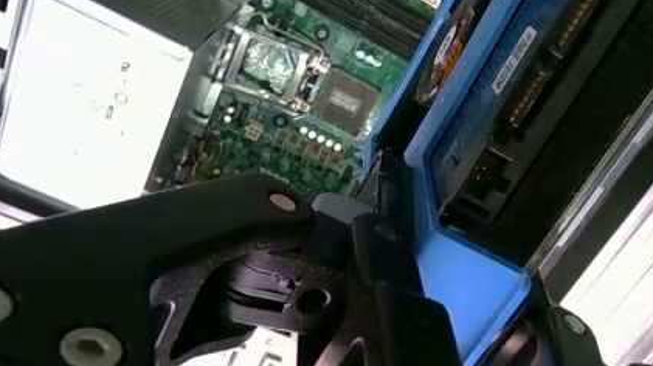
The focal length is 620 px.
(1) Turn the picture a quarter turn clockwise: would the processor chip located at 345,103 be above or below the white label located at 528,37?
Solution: Above
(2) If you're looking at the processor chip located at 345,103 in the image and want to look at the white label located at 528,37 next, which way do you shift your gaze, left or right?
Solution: Right
